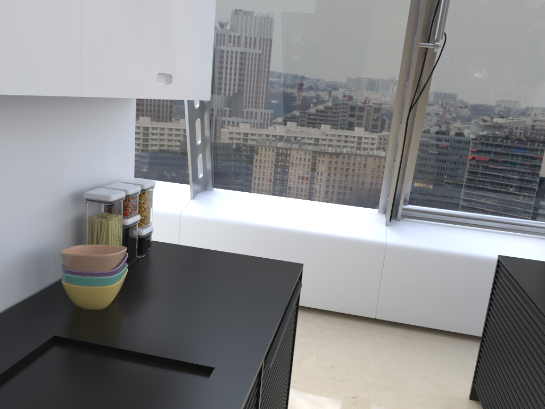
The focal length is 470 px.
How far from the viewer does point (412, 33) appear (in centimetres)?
311

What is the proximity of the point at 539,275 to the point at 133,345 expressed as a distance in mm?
1879

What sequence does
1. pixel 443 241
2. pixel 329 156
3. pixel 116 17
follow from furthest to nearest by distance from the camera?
pixel 329 156 > pixel 443 241 > pixel 116 17

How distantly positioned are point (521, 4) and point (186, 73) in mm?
2330

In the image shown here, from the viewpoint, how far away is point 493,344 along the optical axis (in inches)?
94.7

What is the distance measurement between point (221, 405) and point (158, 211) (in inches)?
105

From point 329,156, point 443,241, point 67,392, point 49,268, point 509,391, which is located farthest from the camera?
point 329,156

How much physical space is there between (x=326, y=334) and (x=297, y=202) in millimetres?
1113

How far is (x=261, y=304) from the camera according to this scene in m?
1.64

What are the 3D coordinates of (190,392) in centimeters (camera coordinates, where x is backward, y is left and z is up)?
(-116, 20, -46)

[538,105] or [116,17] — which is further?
[538,105]

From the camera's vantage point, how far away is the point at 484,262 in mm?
3197

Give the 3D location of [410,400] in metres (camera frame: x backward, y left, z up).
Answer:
(-2.60, -0.76, -1.08)

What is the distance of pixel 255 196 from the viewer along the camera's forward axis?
3.97 metres

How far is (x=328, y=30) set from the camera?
324 cm

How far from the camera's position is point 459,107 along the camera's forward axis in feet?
10.8

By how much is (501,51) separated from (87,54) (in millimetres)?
2801

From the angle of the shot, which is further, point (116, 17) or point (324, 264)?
point (324, 264)

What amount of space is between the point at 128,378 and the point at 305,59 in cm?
269

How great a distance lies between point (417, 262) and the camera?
3.29 m

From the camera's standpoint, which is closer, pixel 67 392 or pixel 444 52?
pixel 67 392

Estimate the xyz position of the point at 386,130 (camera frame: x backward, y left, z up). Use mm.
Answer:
(-3475, -837, 543)

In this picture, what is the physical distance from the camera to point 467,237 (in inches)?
133
